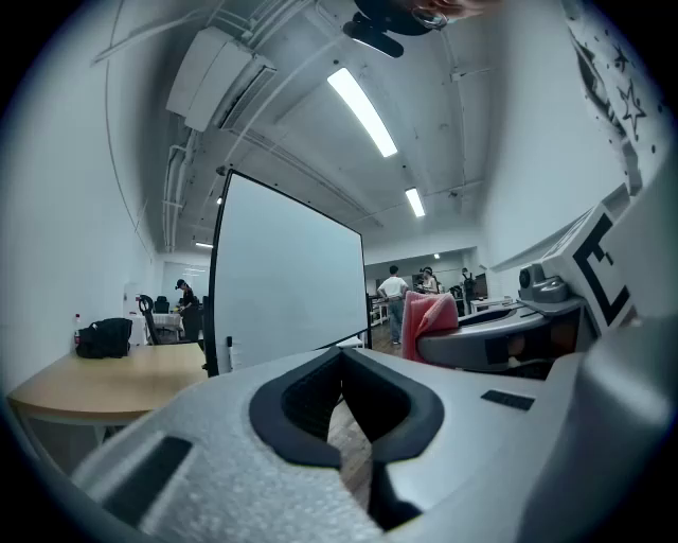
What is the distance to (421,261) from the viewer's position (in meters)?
5.04

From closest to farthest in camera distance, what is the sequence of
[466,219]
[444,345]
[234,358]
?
1. [444,345]
2. [234,358]
3. [466,219]

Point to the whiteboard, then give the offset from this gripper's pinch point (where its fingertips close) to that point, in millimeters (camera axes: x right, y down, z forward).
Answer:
(286, 275), offset (-282, -25, 684)

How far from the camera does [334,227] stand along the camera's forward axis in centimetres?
120.1

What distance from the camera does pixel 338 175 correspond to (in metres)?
2.95

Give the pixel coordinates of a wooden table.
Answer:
[102, 377]

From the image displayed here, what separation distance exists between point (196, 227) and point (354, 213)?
474.5 centimetres

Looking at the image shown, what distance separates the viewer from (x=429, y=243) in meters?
4.48

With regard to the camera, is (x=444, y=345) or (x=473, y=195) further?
(x=473, y=195)

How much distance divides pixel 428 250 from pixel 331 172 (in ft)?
11.72

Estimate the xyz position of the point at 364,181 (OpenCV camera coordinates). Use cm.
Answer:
(53.4, -189.0, 317.0)

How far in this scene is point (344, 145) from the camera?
7.399ft

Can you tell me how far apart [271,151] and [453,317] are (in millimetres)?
2958

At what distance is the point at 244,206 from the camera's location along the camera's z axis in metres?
0.64

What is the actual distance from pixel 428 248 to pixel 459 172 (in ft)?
7.88

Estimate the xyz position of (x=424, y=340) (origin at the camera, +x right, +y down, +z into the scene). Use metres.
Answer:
(0.069, 0.058, 0.116)

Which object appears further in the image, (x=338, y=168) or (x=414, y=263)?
(x=414, y=263)

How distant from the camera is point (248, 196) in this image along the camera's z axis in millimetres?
661

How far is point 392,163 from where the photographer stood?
261.9cm
